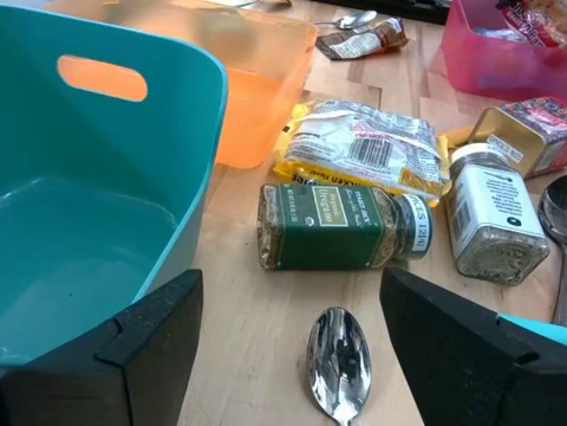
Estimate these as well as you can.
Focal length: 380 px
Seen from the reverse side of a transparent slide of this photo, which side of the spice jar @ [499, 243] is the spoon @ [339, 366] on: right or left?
right
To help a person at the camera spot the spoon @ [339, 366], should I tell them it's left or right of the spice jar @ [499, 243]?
left
